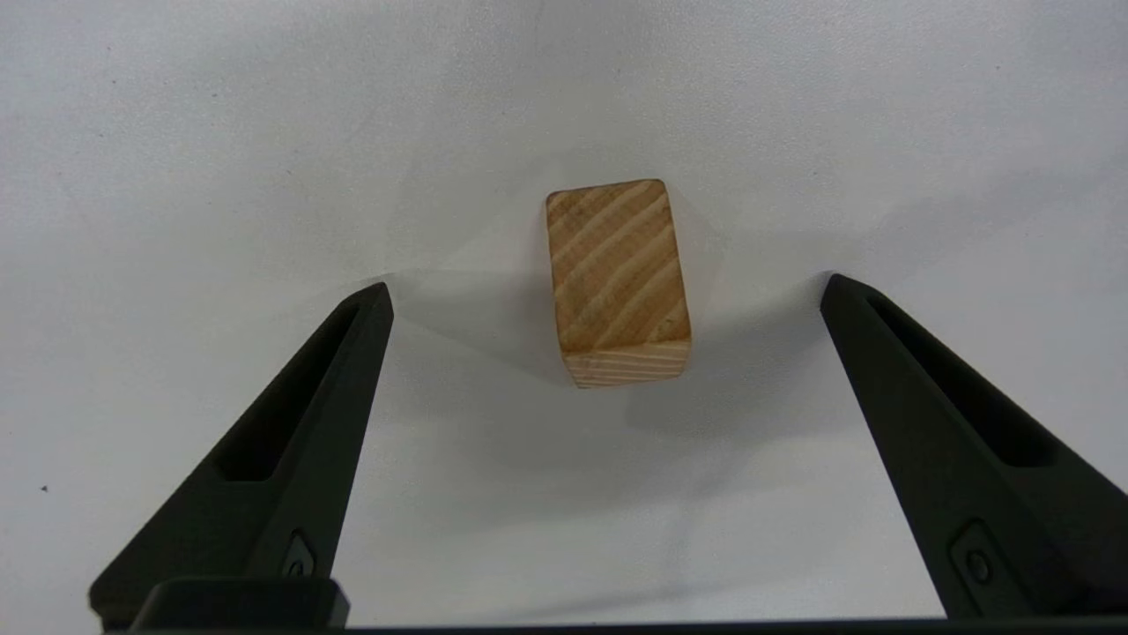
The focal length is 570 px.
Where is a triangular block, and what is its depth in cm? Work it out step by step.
Pixel: (618, 281)
Endpoints: (552, 293), (682, 275)
Apparent span = sqrt((682 - 552)^2 + (293 - 275)^2) = 131 px
True span ≈ 2.5 cm
Distance from the camera = focal length * true span / apparent span = 570 * 2.5 / 131 = 10.9 cm
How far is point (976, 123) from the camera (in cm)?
10.9
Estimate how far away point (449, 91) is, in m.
0.109
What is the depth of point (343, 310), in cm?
10.6
